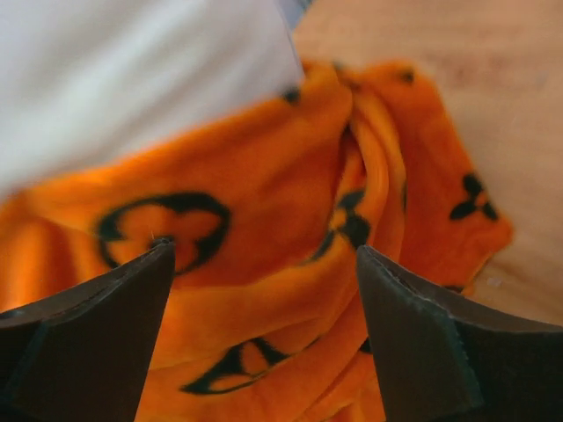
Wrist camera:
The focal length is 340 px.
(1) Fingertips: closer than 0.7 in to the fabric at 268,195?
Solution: No.
